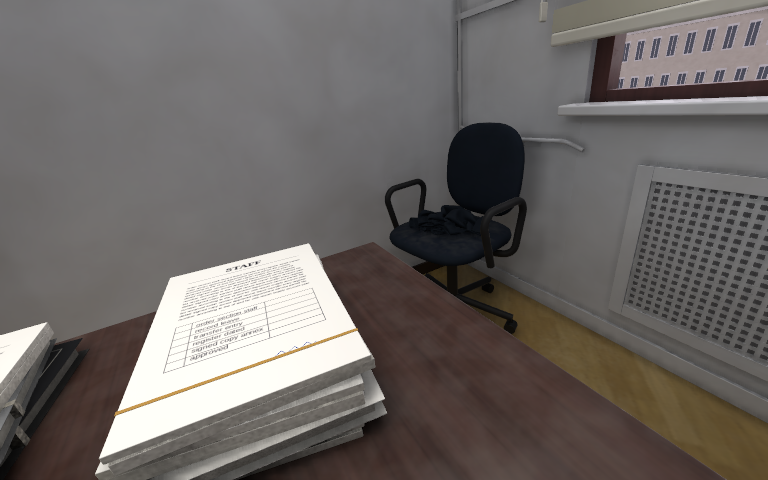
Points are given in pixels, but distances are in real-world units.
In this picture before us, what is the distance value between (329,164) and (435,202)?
701 mm

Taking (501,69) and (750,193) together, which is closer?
(750,193)

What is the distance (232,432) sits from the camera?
0.889 feet

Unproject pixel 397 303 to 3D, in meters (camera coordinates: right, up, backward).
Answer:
(0.021, -0.099, -0.509)

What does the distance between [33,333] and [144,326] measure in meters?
0.122

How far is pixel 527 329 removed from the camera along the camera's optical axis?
151.9 cm

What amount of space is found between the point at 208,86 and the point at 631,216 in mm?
1638

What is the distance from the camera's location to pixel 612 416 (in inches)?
12.12

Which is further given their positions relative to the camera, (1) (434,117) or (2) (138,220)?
(1) (434,117)

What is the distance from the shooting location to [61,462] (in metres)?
0.323

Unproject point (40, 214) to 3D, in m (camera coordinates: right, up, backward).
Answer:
(-1.174, 0.087, -1.120)

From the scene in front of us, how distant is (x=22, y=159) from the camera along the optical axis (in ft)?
3.474

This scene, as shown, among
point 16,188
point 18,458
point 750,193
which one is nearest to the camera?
point 18,458

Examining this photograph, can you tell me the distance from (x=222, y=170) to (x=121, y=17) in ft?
1.822

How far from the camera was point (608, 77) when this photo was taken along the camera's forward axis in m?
1.174

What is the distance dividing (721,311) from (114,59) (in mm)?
2142

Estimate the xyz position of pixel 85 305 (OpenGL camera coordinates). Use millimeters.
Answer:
(-1149, -252, -1262)

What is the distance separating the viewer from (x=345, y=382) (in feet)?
0.982

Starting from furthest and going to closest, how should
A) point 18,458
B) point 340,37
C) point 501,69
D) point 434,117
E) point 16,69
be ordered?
point 434,117, point 501,69, point 340,37, point 16,69, point 18,458

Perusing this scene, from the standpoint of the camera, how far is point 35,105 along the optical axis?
103.6 centimetres

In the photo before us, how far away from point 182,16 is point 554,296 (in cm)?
191.4

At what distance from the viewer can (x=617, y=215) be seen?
1.250m

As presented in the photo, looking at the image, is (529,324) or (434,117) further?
(434,117)
